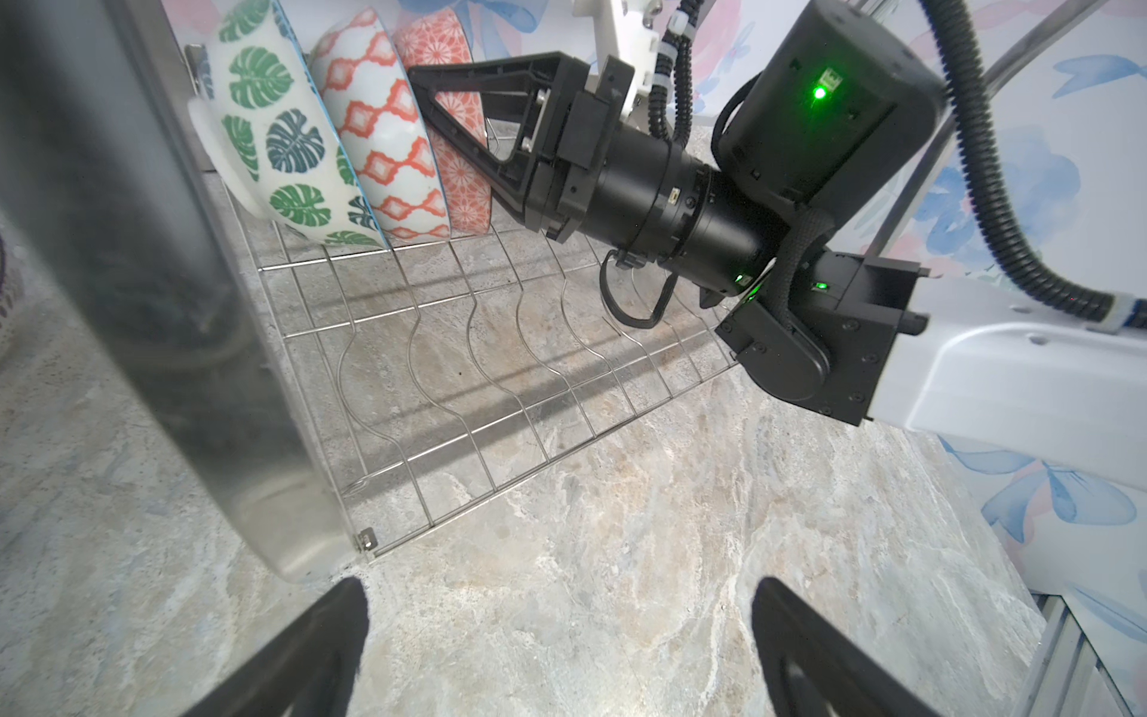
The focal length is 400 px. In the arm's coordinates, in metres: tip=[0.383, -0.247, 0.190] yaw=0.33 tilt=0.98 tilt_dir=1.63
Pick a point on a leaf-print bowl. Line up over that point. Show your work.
Leaf-print bowl: at (260, 120)
Where the gripper would land: (449, 588)
Error right in the picture ≈ -0.117 m
Error up in the picture ≈ 0.168 m
Picture right, in the arm's axes = (cos(yaw), sin(yaw)) = (cos(0.33), sin(0.33)) = (0.946, 0.324)
Picture up, in the arm's axes = (-sin(yaw), cos(yaw)) = (-0.324, 0.946)
Move = error right × picture right + error up × picture up = -0.117 × (0.946, 0.324) + 0.168 × (-0.324, 0.946) = (-0.165, 0.121) m
New position = tip + move = (0.383, -0.247) + (-0.165, 0.121) = (0.218, -0.126) m
Distance to move = √((-0.165)² + 0.121²) = 0.205 m
Lined up before the move (within 0.02 m)? 0.205 ≥ 0.02, so no
